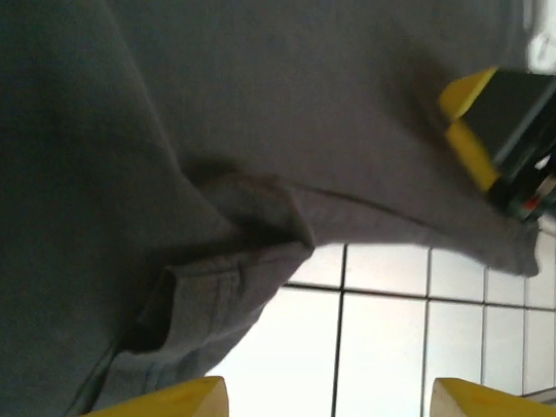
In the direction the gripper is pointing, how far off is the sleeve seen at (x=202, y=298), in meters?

0.085 m.

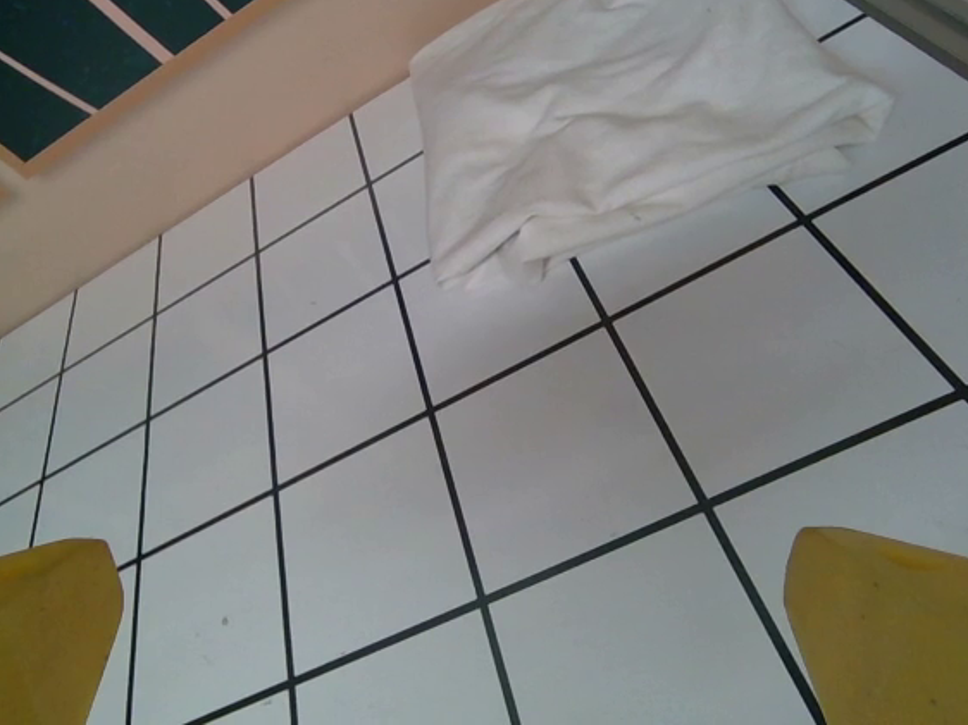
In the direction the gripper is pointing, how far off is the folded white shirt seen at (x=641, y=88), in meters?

0.320 m.

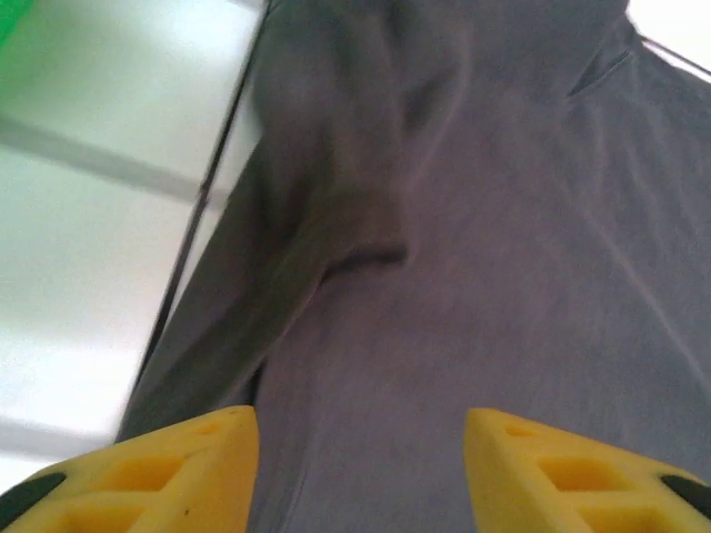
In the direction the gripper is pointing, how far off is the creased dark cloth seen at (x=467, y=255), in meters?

0.123 m.

